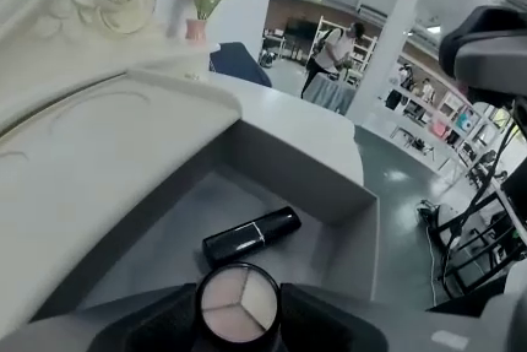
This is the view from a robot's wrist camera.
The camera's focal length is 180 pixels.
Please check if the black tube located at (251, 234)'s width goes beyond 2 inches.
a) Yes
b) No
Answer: b
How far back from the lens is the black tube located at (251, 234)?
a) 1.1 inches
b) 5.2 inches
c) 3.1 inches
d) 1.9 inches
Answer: b
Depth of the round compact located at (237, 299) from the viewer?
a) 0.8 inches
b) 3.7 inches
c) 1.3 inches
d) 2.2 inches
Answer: b
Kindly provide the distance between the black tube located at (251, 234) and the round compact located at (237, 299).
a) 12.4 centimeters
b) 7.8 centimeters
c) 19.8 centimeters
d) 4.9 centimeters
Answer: d
